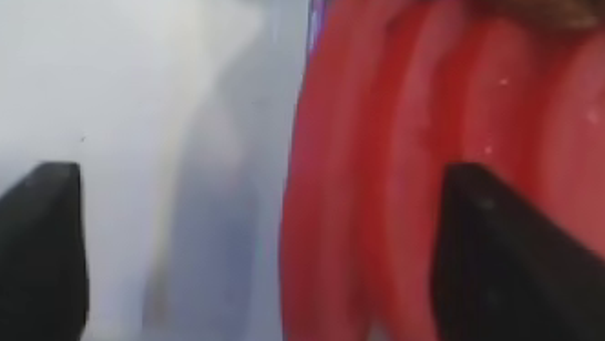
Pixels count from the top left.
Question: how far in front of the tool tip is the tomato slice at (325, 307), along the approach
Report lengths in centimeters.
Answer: ~2.5 centimeters

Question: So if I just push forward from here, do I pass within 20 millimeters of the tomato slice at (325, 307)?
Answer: no

